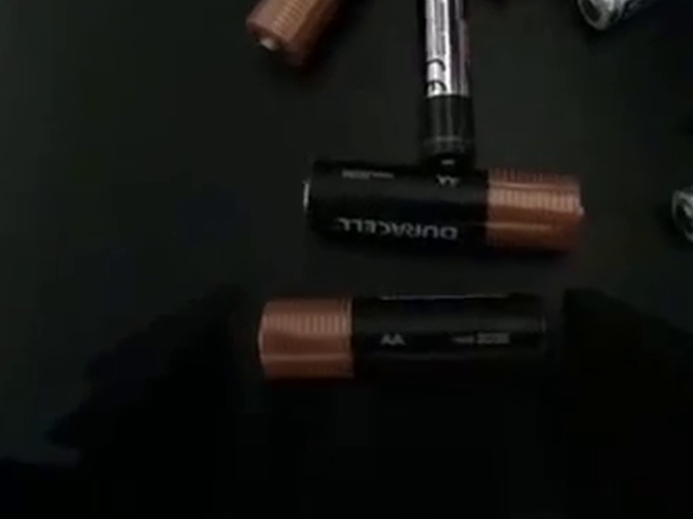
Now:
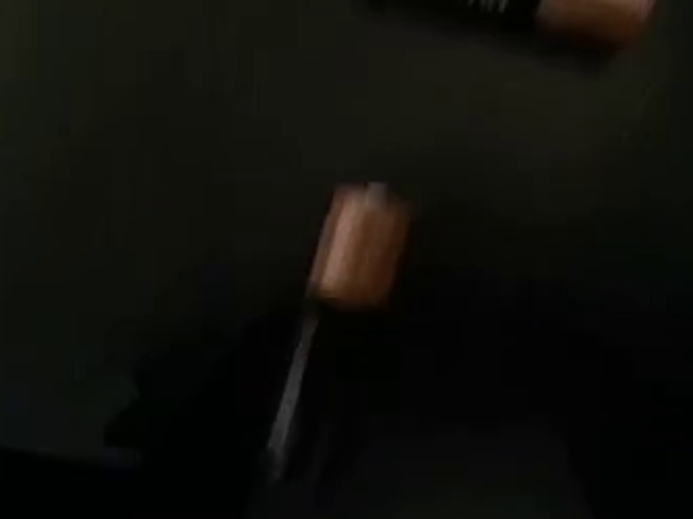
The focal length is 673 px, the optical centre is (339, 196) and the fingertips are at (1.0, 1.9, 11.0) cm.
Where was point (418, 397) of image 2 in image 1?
out of view
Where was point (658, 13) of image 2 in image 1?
[592, 211]
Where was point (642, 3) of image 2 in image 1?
[573, 211]
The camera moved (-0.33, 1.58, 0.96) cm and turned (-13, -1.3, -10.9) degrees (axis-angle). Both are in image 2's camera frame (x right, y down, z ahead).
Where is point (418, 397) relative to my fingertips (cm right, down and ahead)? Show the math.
In image 1: out of view, so can't triangulate
Depth ≈ 11.9 cm
Right of the camera = (x − centre x) × depth ÷ focal length = (418 − 339) × 11.9 ÷ 673 = 1.4 cm
Down from the camera = (y − centre y) × depth ÷ focal length = (397 − 196) × 11.9 ÷ 673 = 3.6 cm
From the fingertips = (right, down, depth) − fingertips = (1.4, 3.6, 11.9) − (1.0, 1.9, 11.0) = (0.4, 1.7, 0.9) cm
Would the fingertips close on that exact spot? no
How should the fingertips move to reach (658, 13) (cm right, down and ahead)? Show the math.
In image 1: (592, 211)
Lens distortion: small
Corrected for the turn = (592, 211) rotated by (13, 1.3, 10.9) degrees = (620, 108)
Disparity in y = 108 − 13 = 95 px
Pixels from centre = 108 − 196 = -88 px
Depth = (focal length × move down − pixels from centre × move ahead) ÷ disparity = (673 × 1.58 − (-88) × 0.96) ÷ 95 = (1063.34 − (-84.48)) ÷ 95 = 1147.82 ÷ 95 = 12.1 cm
Right of the camera = (x − centre x) × depth ÷ focal length = (658 − 339) × 12.1 ÷ 673 = 5.7 cm
Down from the camera = (y − centre y) × depth ÷ focal length = (13 − 196) × 12.1 ÷ 673 = -3.3 cm
From the fingertips = (right, down, depth) − fingertips = (5.7, -3.3, 12.1) − (1.0, 1.9, 11.0) = (4.7, -5.2, 1.1) cm
Would the fingertips close on that exact spot? no
